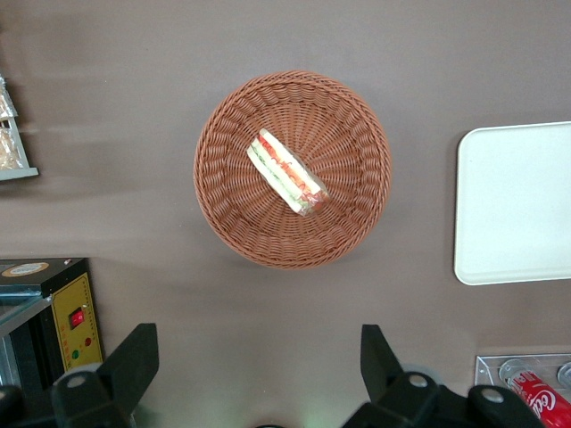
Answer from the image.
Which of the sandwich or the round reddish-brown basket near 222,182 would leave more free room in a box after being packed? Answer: the sandwich
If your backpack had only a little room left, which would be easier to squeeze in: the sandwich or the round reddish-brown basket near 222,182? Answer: the sandwich
